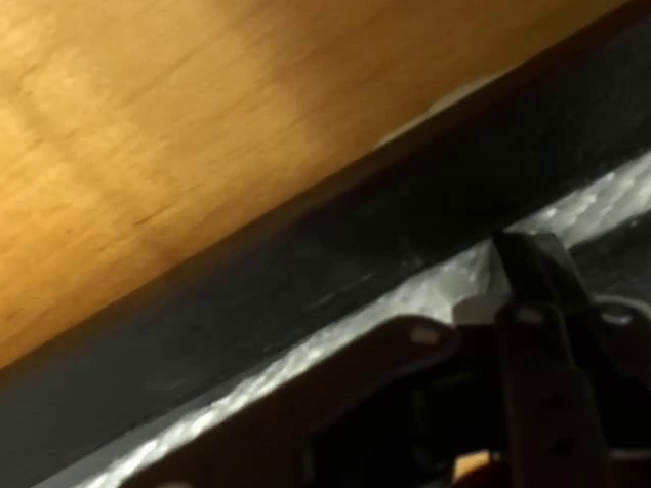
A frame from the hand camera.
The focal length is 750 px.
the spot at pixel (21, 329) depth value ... 10 inches
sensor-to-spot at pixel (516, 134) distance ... 6 inches
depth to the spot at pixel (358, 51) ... 8 inches
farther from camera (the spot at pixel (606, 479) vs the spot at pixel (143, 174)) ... The spot at pixel (143, 174)
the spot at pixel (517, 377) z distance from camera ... 4 inches
